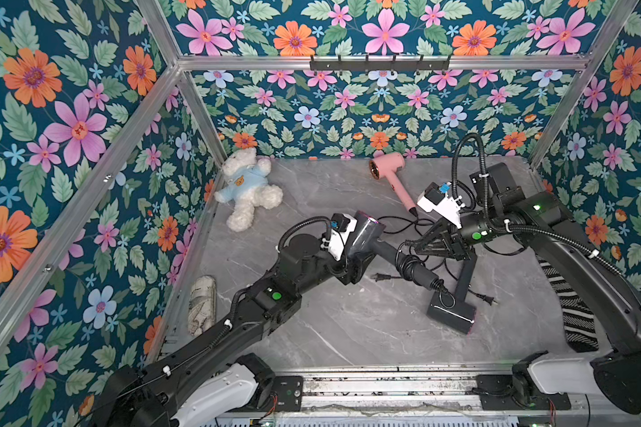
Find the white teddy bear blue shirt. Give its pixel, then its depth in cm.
(245, 174), 106.7 cm
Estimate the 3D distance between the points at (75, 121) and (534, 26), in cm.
110.7
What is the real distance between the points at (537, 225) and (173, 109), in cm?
100.0
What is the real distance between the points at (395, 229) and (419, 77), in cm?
48.2
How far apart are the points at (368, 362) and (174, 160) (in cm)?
80.1
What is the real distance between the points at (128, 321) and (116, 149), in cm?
41.8
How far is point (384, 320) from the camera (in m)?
0.866
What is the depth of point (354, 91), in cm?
105.0
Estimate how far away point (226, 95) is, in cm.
104.6
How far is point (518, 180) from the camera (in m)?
1.236
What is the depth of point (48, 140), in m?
0.592
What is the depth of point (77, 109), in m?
0.653
